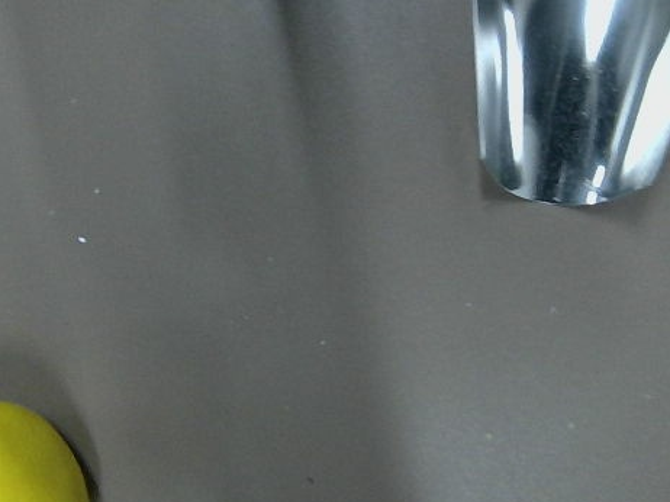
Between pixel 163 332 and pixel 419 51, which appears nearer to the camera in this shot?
pixel 419 51

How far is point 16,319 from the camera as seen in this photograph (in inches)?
11.92

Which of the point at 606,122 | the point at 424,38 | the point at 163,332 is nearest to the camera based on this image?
the point at 606,122

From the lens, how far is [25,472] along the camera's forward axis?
254mm

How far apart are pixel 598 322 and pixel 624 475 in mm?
62

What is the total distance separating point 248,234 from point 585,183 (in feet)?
0.448

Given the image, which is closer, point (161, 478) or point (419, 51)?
point (419, 51)

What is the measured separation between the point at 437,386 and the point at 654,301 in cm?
9.2

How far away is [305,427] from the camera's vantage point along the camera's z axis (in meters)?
0.286

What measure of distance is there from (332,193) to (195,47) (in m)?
0.088

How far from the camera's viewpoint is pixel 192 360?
0.960ft

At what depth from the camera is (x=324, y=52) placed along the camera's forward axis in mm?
280

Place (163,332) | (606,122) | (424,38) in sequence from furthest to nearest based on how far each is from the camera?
(163,332) > (424,38) > (606,122)

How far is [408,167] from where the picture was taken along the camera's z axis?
0.276m

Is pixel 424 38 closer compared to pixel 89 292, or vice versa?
pixel 424 38

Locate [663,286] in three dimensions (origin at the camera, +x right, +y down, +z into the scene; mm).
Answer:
(127, 14, 258)

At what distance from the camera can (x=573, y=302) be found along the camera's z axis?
26.5 cm

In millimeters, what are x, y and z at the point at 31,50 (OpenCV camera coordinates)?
(-134, -89, 298)

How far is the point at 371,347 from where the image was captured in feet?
0.921

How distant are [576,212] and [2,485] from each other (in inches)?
9.43

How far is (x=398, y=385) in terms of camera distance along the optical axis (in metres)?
0.280

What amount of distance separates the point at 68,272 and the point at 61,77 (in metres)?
0.086

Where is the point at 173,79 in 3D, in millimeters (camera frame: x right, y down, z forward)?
(-70, -75, 291)
